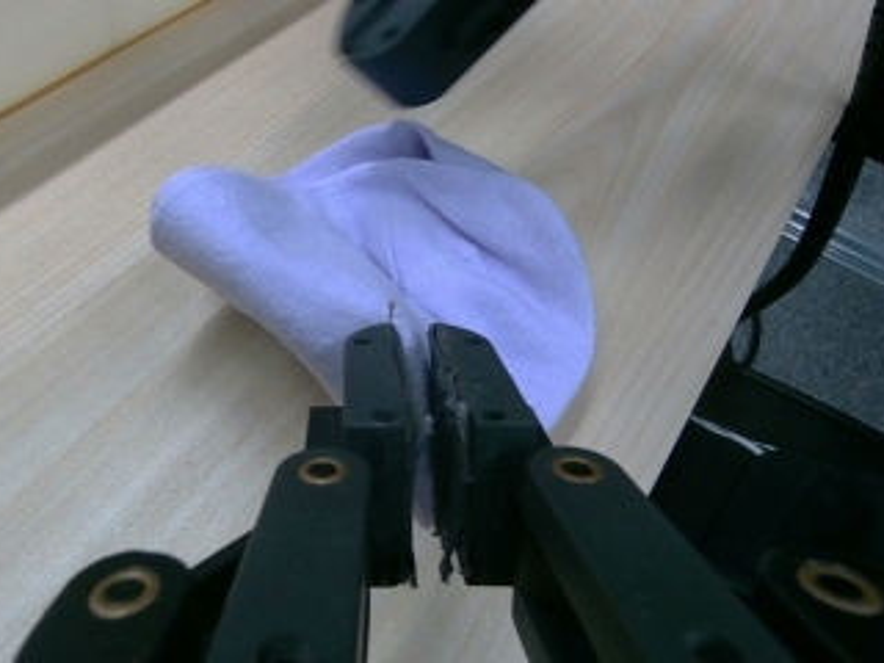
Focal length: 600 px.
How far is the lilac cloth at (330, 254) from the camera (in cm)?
13.2
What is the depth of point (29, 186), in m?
0.171
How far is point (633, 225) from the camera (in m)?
0.187
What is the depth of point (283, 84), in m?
0.205
